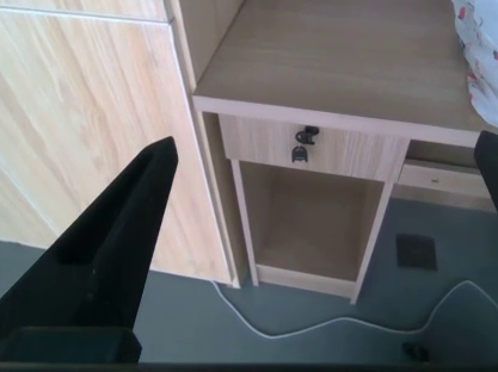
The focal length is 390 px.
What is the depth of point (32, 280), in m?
0.078
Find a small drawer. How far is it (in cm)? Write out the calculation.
Location: (348, 153)
Endpoints: (222, 136), (403, 161)
Size in the image = sqrt((403 - 222)^2 + (161 - 136)^2) = 183 px
Physical size: about 28.5 cm
Depth = focal length * physical size / size in the image = 390 * 28.5 / 183 = 60.7 cm
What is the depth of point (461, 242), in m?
1.144
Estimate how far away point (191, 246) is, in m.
0.885
